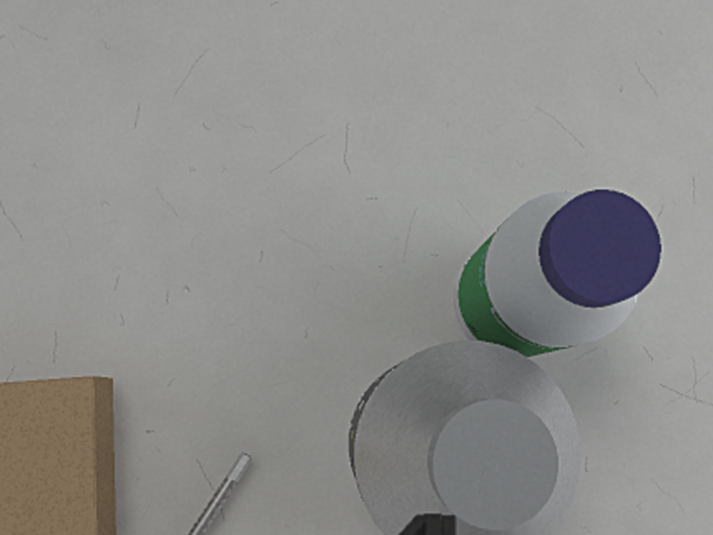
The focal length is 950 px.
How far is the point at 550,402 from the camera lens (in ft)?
0.845

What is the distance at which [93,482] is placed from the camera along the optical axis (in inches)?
12.88

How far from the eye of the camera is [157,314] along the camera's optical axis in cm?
36.5

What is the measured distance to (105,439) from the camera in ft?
1.129

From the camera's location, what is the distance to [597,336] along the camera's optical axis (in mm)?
275

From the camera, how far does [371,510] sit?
0.260 meters

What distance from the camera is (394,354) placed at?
365 mm

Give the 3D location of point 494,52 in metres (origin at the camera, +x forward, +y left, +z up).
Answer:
(0.384, -0.057, 0.088)

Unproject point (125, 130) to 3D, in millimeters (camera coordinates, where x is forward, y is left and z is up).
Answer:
(375, 88, 53)

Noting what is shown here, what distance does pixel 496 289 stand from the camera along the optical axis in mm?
279
